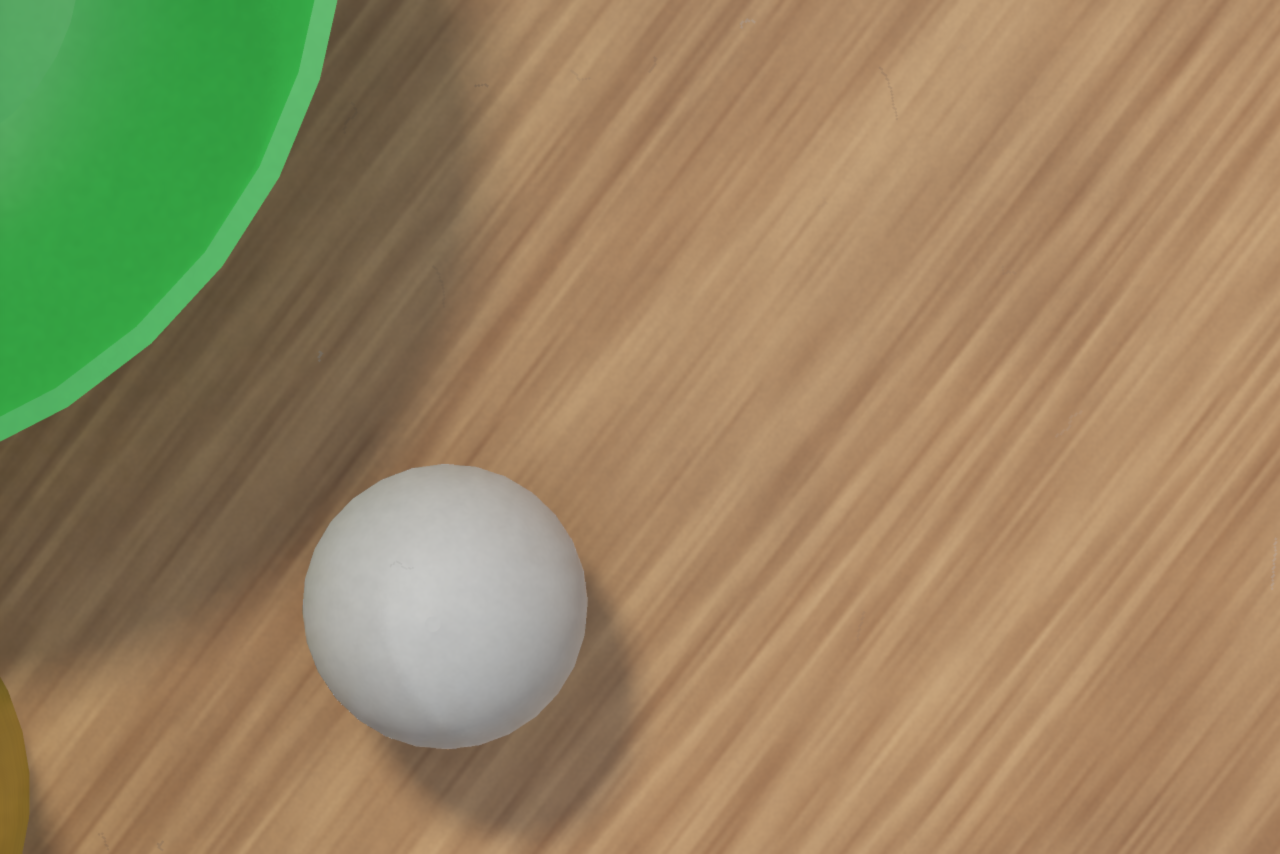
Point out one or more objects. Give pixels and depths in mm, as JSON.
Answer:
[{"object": "ball", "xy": [445, 606], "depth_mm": 307}]

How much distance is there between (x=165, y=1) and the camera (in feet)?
1.110

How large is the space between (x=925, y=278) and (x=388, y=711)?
11.0 cm

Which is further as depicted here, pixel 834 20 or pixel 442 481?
pixel 834 20

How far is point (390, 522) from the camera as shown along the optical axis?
0.313 m

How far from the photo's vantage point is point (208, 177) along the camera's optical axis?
1.045 feet

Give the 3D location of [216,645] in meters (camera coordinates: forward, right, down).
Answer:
(0.350, -0.068, 0.035)

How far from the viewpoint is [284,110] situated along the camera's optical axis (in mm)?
293

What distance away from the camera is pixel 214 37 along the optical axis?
0.330m

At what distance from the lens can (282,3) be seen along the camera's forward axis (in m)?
0.315

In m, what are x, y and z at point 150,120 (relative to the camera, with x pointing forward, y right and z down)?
(0.335, -0.075, -0.047)

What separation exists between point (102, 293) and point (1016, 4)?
0.490ft

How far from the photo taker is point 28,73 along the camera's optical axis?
1.125 ft

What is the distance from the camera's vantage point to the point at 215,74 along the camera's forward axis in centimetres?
32.8

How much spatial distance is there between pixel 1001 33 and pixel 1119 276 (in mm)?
43

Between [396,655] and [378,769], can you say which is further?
[378,769]

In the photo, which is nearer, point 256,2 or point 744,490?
point 256,2

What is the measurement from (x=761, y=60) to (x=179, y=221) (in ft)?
0.314
